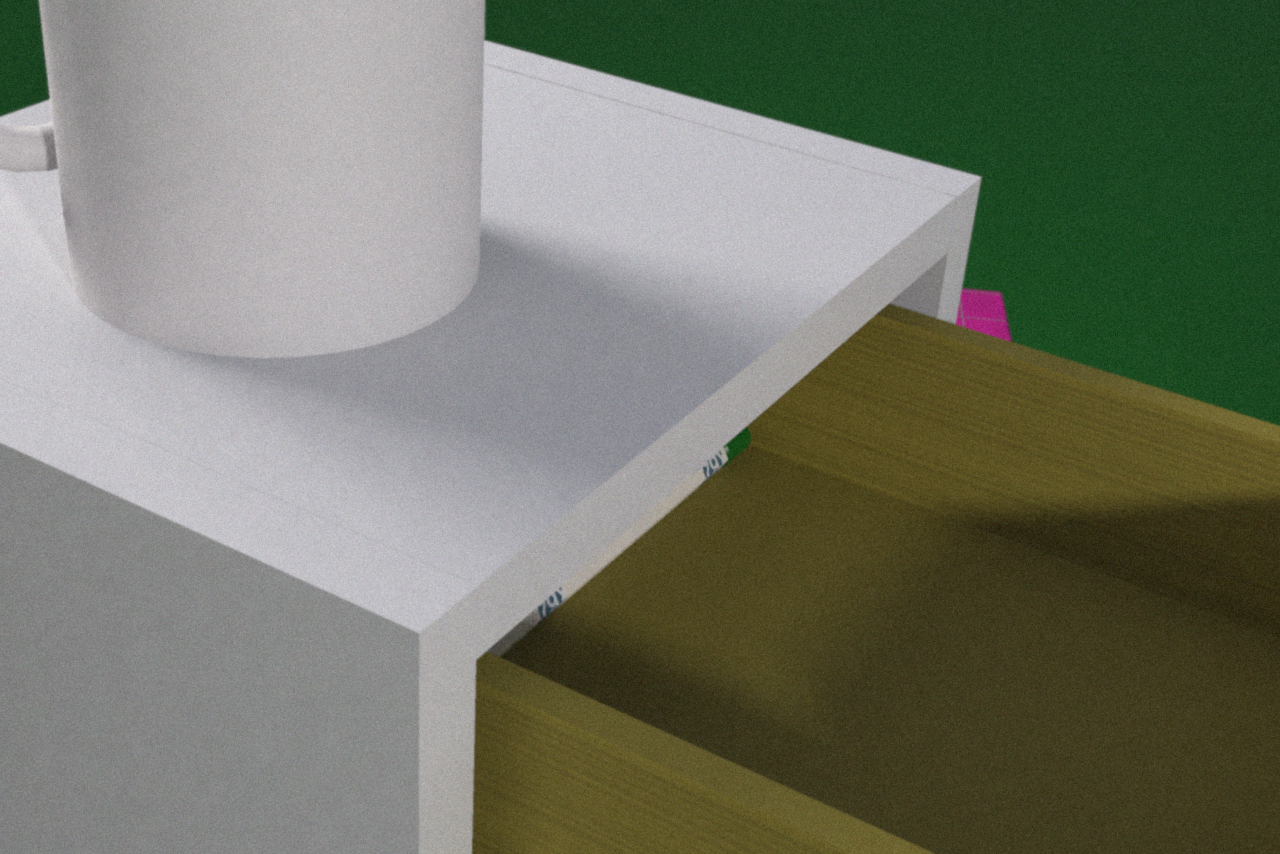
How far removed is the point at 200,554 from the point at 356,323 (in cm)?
7.2

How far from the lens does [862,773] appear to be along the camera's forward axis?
38.6 cm

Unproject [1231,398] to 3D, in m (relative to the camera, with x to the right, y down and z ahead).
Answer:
(0.973, -0.047, 2.914)

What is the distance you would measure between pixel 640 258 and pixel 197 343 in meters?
0.11

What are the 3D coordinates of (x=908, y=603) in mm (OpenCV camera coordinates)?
(67, 44, 440)

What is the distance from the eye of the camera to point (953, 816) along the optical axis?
1.233 ft

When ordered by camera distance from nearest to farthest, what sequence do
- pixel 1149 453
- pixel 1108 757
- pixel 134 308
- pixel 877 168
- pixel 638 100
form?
1. pixel 134 308
2. pixel 1108 757
3. pixel 1149 453
4. pixel 877 168
5. pixel 638 100

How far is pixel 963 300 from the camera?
4.593 ft

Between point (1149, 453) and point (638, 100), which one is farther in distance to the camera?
point (638, 100)

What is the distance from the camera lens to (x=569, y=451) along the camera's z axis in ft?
1.11

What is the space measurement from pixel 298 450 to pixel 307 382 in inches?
1.01

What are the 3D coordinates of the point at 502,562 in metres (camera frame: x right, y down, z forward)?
(-0.024, 0.023, 0.305)

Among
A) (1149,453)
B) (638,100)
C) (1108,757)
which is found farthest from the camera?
(638,100)

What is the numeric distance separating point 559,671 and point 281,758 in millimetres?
100

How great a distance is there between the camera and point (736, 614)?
43.2 cm

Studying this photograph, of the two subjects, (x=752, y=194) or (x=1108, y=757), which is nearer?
(x=1108, y=757)

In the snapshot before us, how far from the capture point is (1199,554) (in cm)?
44.0

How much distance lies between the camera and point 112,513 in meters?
0.32

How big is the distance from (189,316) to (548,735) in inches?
4.47

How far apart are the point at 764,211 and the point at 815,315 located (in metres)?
0.05

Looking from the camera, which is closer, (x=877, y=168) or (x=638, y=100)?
(x=877, y=168)

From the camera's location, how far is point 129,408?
340mm

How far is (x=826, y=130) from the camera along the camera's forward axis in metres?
3.83
